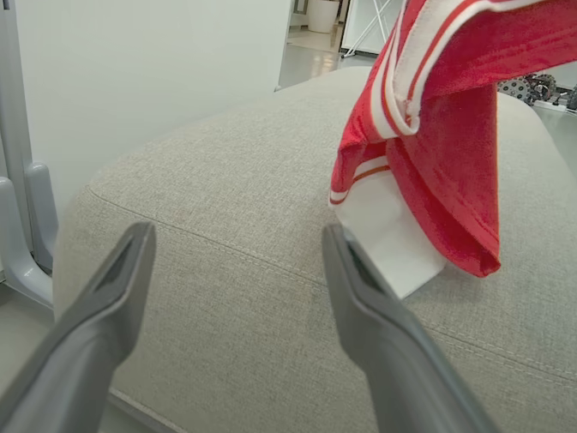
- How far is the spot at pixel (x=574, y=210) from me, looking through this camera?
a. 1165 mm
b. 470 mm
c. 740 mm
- b
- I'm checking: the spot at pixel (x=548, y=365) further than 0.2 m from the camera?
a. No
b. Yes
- b
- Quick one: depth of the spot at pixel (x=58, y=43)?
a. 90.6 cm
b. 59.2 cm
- b
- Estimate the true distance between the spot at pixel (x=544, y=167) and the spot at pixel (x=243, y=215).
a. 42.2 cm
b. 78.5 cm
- a
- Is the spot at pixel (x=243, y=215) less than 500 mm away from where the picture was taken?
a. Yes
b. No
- a
